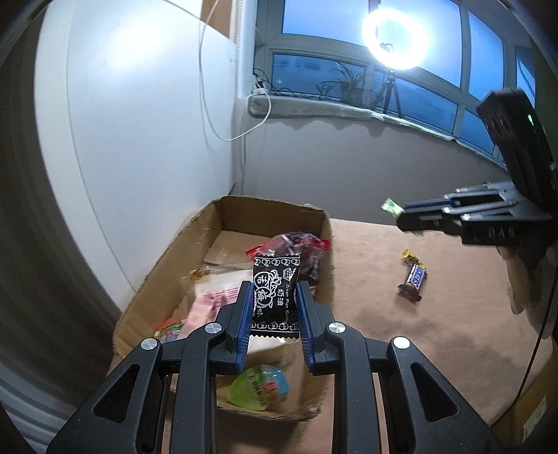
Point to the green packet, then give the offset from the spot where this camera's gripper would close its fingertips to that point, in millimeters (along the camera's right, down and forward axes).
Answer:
(391, 206), offset (106, -58, 44)

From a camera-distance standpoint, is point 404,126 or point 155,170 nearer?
point 155,170

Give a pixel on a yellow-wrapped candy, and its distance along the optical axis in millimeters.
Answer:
(410,257), 302 millimeters

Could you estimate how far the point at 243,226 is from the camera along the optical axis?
0.334 meters

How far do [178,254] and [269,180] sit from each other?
0.612 metres

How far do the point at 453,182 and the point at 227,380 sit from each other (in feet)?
3.522

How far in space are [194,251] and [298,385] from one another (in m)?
0.200

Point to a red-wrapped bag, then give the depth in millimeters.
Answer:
(296,248), 223 millimeters

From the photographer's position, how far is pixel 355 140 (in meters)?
0.672

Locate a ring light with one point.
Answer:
(394, 35)

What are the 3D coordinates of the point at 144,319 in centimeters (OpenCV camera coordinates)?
(-12.6, 8.4, 16.8)

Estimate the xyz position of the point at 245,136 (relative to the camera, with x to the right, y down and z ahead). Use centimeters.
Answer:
(-10.5, -33.4, 69.3)

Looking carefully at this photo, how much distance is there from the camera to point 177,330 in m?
0.173

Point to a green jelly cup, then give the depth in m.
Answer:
[260,386], 0.142 m

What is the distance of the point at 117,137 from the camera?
0.555 feet

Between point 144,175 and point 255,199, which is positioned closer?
point 144,175

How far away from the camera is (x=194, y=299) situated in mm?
201

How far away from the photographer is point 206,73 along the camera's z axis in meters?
0.351

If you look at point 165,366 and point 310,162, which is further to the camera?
point 310,162

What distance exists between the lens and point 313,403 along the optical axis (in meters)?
0.109

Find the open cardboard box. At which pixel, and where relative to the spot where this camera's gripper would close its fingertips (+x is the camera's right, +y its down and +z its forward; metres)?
(223, 210), offset (-0.079, -0.069, 0.193)

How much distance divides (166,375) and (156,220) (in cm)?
27.1

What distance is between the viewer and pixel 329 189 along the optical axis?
795 mm
